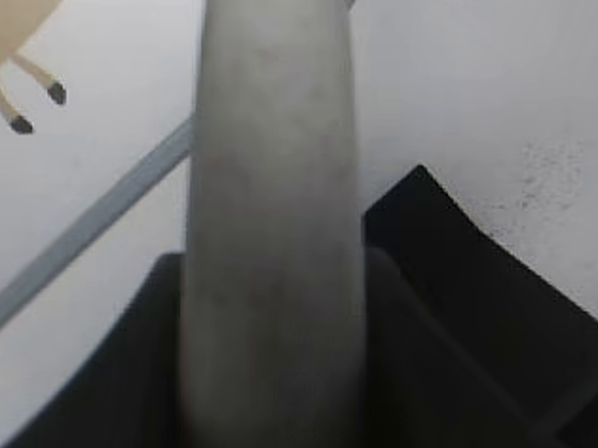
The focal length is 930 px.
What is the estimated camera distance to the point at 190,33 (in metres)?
0.298

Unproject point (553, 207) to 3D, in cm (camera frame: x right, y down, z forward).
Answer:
(8.8, -0.6, 32.6)

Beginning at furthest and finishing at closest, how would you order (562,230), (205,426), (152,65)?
(562,230)
(152,65)
(205,426)

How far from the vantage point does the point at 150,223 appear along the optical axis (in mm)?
319

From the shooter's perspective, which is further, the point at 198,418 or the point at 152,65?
the point at 152,65

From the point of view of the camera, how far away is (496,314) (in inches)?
10.15

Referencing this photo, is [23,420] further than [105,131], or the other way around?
[23,420]

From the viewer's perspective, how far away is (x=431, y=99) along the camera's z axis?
31.4cm

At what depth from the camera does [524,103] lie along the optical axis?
1.036 feet

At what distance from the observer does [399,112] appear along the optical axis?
0.314 m

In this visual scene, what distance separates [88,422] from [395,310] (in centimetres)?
3.6

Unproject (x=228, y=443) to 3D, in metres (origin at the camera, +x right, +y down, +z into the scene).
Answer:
(-0.007, 0.021, 0.091)

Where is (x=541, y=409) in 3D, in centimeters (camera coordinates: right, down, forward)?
(5.4, 4.1, 21.5)

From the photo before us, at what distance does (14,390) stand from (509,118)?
0.638ft

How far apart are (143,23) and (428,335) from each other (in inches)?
8.74

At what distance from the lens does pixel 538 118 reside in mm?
318

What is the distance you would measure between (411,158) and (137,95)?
0.095 meters

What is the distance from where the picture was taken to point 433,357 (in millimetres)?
93

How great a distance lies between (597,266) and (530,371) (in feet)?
0.383

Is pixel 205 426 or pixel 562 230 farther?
pixel 562 230

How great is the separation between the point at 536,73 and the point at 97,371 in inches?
9.93

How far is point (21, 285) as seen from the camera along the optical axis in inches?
12.42

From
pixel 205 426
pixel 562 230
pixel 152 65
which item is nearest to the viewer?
pixel 205 426
